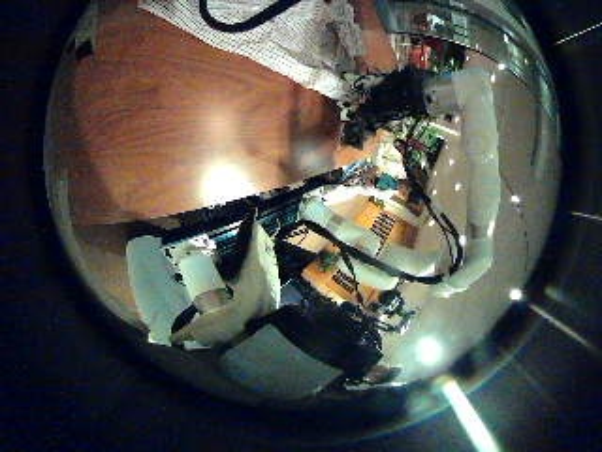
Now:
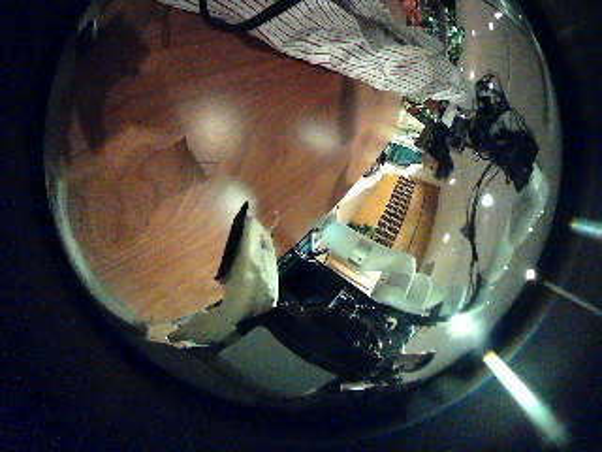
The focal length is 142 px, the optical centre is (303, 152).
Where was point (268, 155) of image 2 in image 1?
[306, 112]
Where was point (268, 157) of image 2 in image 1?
[306, 113]
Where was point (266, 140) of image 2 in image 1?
[307, 107]
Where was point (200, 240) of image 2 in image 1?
[274, 131]
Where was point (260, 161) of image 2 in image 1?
[303, 113]
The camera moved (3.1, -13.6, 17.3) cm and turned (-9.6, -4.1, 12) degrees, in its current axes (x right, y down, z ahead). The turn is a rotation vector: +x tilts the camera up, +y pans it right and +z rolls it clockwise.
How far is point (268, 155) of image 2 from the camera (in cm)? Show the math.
Match in image 1: (306, 112)
Lens distortion: small
Without the rotation = (306, 112) rotated by (9.6, 4.1, -12) degrees = (305, 84)
Disparity in y = 84 - 155 = -71 px
Pixels from centre = 84 - 152 = -68 px
Depth = (focal length * move down - pixels from centre * move ahead) / disparity = (142 * (-13.6) - (-68) * 17.3) / (-71) = (-1931.2 - (-1176.4)) / (-71) = -754.8 / (-71) = 10.6 cm
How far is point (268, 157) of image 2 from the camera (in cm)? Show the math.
Match in image 1: (306, 113)
Lens distortion: small
Without the rotation = (306, 113) rotated by (9.6, 4.1, -12) degrees = (305, 85)
Disparity in y = 85 - 157 = -72 px
Pixels from centre = 85 - 152 = -67 px
Depth = (focal length * move down - pixels from centre * move ahead) / disparity = (142 * (-13.6) - (-67) * 17.3) / (-72) = (-1931.2 - (-1159.1)) / (-72) = -772.1 / (-72) = 10.7 cm
